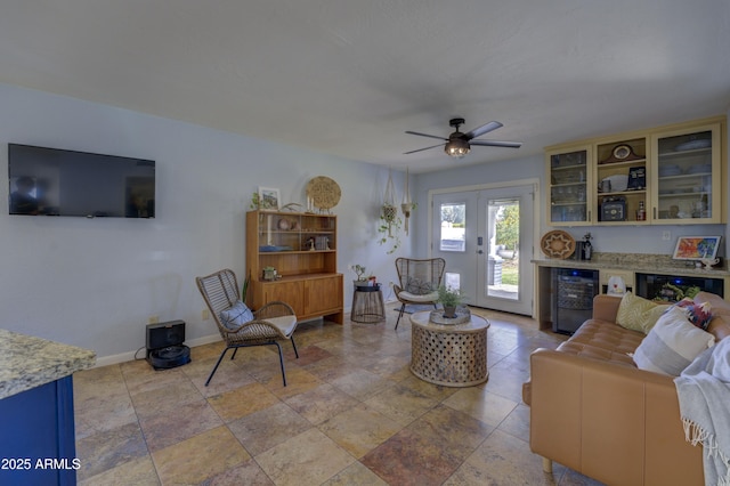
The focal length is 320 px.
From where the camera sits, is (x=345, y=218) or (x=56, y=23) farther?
(x=345, y=218)

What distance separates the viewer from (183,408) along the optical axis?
7.70ft

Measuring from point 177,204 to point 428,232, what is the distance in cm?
420

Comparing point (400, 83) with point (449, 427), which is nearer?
point (449, 427)

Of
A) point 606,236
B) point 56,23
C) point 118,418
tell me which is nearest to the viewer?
point 56,23

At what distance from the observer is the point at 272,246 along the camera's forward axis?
399 centimetres

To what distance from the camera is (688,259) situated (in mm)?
3547

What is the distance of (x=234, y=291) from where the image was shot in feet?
11.0

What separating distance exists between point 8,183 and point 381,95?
3147 mm

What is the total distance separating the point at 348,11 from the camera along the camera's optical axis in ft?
5.83

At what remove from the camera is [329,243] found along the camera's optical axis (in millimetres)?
4727

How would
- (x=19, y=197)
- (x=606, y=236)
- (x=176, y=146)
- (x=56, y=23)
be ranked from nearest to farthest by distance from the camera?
(x=56, y=23)
(x=19, y=197)
(x=176, y=146)
(x=606, y=236)

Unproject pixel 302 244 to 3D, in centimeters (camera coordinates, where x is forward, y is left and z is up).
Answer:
(457, 88, -2)

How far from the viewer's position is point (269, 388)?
265 cm

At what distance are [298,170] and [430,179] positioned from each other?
8.99 ft

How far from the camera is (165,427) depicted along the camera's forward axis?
2131mm

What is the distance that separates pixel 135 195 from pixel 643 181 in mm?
5459

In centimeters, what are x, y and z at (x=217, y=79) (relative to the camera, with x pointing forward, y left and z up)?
(253, 116, 128)

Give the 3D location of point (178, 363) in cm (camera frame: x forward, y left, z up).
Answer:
(306, 177, -114)

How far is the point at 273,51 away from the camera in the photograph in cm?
216

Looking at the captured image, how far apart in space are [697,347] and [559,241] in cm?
322

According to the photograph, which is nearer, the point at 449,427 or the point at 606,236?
the point at 449,427

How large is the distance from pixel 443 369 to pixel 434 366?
77 millimetres
